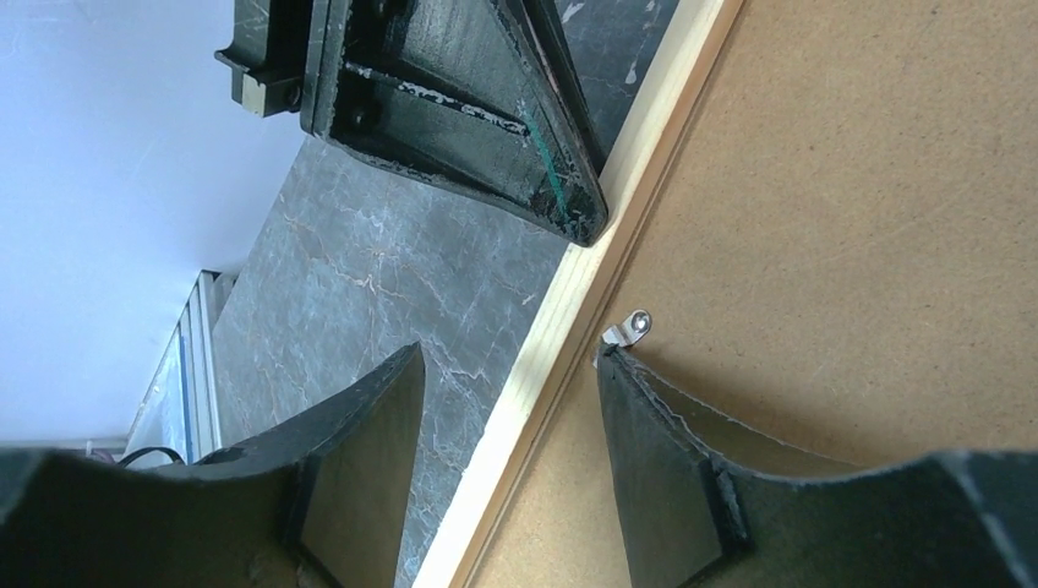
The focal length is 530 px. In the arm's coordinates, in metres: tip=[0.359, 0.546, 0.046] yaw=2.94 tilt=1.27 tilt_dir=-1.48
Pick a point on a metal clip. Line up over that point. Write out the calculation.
Metal clip: at (624, 333)
Spot straight below the gripper: (547, 361)
Offset right in the image ~ 0.023 m
Offset up in the image ~ 0.007 m
Image right, in the arm's axes = (cos(yaw), sin(yaw)) = (cos(2.94), sin(2.94)) = (-0.980, 0.200)
Image up, in the arm's axes = (-sin(yaw), cos(yaw)) = (-0.200, -0.980)
Move = offset right * image right + offset up * image up = 0.023 * (-0.980, 0.200) + 0.007 * (-0.200, -0.980) = (-0.024, -0.002) m
New position = tip + move = (0.359, 0.546) + (-0.024, -0.002) = (0.335, 0.544) m
Length of the move = sqrt((-0.024)**2 + (-0.002)**2) = 0.024 m
Already lined up (within 0.02 m)? 0.024 >= 0.02, so no
